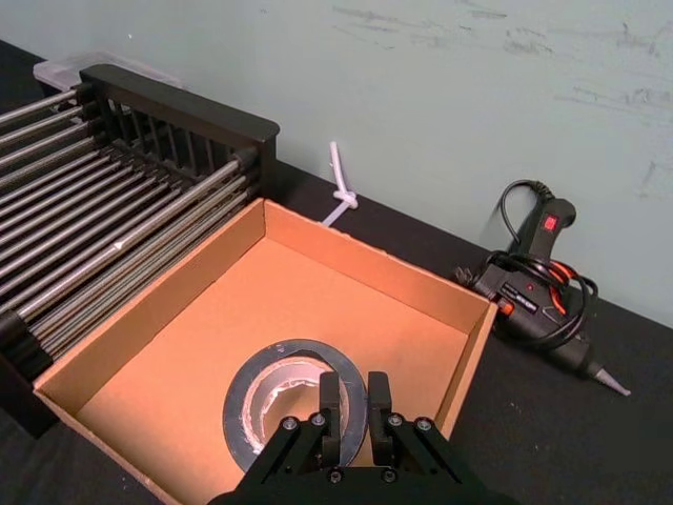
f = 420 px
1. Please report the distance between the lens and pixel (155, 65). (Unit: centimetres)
49.2 cm
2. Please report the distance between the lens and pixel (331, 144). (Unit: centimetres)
41.3 cm
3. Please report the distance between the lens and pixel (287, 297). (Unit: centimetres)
31.9 cm
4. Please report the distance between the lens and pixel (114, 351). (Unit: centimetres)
25.4 cm
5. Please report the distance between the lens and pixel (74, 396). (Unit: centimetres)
23.8 cm
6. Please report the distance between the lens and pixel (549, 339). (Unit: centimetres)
27.7 cm
